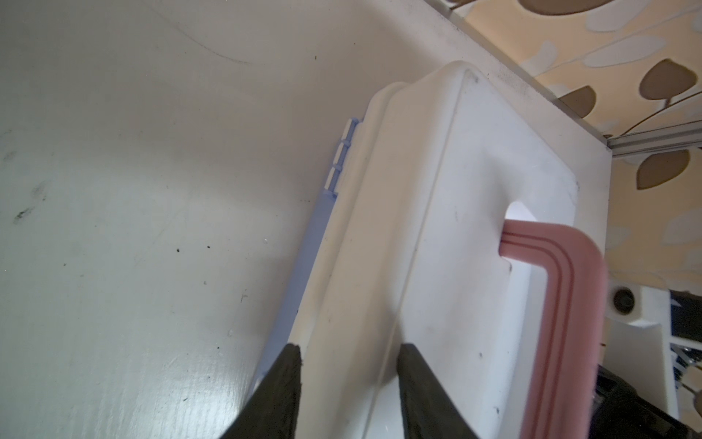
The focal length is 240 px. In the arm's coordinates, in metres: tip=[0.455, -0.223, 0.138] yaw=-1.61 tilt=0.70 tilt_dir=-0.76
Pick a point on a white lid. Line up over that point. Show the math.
White lid: pixel (437, 227)
Where the gripper would land: (348, 360)
Gap right in the image ≈ 0.033 m
Gap up in the image ≈ 0.047 m
Image right, in the arm's axes = (cos(yaw), sin(yaw)) = (cos(-1.61), sin(-1.61)) = (-0.039, -0.999)
Image up, in the arm's axes = (-sin(yaw), cos(yaw)) = (0.999, -0.039)
Move = gap right * image right + gap up * image up = 0.033 * (-0.039, -0.999) + 0.047 * (0.999, -0.039) = (0.046, -0.035) m
Goal = tip + move = (0.455, -0.223) + (0.046, -0.035) = (0.501, -0.258) m
Distance to move = sqrt(0.046^2 + (-0.035)^2) = 0.058 m
Lined up before moving (within 0.02 m)? 0.058 >= 0.02, so no
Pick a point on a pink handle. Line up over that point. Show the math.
Pink handle: pixel (562, 304)
Where the gripper would land: (348, 360)
Gap right in the image ≈ 0.066 m
Gap up in the image ≈ 0.021 m
Image right, in the arm's axes = (cos(yaw), sin(yaw)) = (cos(-1.61), sin(-1.61)) = (-0.039, -0.999)
Image up, in the arm's axes = (-sin(yaw), cos(yaw)) = (0.999, -0.039)
Move = gap right * image right + gap up * image up = 0.066 * (-0.039, -0.999) + 0.021 * (0.999, -0.039) = (0.018, -0.067) m
Goal = tip + move = (0.455, -0.223) + (0.018, -0.067) = (0.473, -0.290) m
Distance to move = sqrt(0.018^2 + (-0.067)^2) = 0.069 m
Lined up before moving (within 0.02 m)? 0.069 >= 0.02, so no
